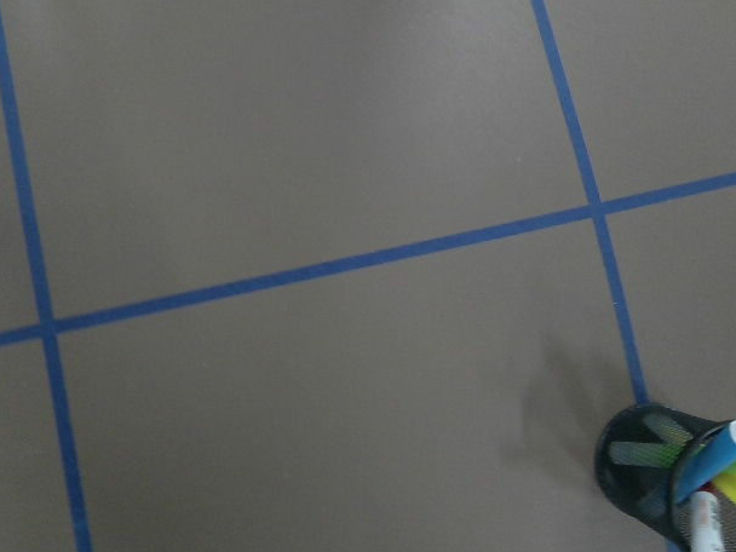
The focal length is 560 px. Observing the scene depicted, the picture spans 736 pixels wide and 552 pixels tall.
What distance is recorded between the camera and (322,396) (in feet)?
1.282

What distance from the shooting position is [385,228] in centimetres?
39.9

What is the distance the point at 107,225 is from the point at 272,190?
11.6 cm

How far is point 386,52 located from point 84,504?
1.235 ft

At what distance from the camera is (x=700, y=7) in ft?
1.383

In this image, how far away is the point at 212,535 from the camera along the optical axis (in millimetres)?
382

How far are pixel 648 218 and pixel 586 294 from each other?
0.073 m

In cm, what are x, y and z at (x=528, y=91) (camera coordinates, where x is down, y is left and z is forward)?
(-13.5, -11.7, 41.0)

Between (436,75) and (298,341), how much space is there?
0.706 feet

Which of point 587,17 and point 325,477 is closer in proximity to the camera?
point 325,477

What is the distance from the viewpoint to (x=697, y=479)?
0.305 m

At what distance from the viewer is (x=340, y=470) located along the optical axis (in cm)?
38.9

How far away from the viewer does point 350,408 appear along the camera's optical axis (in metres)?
0.392

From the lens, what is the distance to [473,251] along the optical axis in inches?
15.83

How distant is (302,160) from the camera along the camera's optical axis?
39.7cm

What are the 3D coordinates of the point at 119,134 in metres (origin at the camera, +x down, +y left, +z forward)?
(-0.098, 0.173, 0.390)

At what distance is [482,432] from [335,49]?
29.2 centimetres

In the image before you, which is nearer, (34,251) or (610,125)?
(34,251)

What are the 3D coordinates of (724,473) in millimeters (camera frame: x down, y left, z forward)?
(108, -195, 305)
